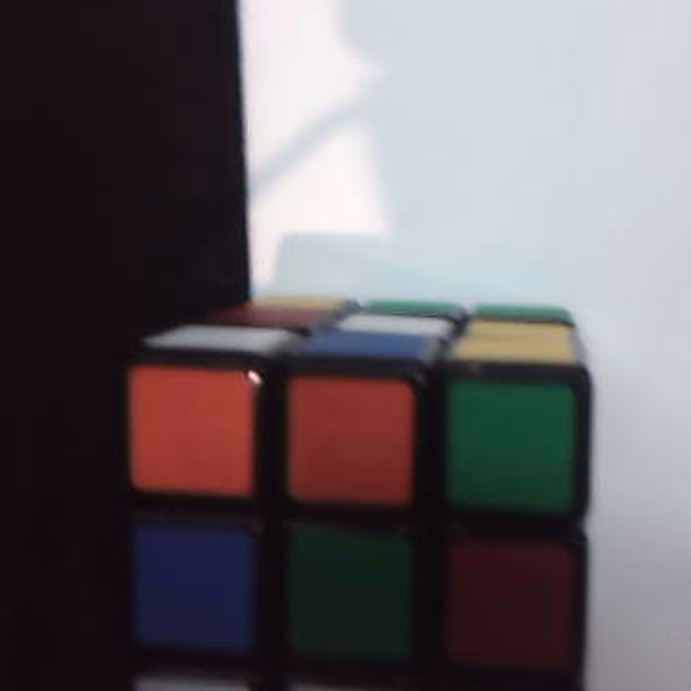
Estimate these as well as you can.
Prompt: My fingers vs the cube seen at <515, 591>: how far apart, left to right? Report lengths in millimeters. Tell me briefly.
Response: From here, 15mm right.

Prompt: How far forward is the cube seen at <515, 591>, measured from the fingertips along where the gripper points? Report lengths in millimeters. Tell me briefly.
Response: Around 8mm forward.

